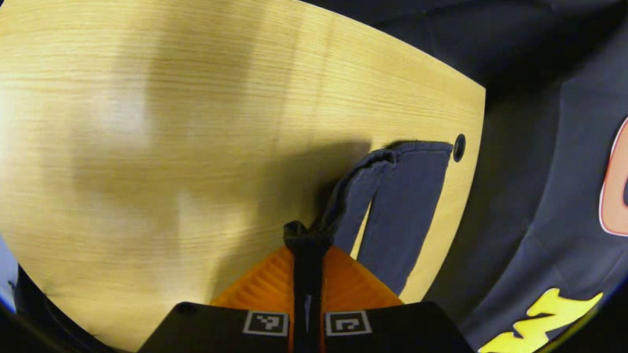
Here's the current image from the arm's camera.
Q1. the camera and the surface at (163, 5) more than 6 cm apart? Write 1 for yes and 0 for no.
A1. 1

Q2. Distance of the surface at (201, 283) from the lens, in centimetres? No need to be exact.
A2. 18 cm

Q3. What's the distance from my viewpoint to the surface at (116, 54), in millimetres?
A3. 91 mm

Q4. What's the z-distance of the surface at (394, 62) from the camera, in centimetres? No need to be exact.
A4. 22 cm

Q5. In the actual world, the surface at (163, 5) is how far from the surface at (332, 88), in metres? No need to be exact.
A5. 0.15 m

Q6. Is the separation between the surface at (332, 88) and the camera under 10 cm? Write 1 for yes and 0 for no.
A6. 0

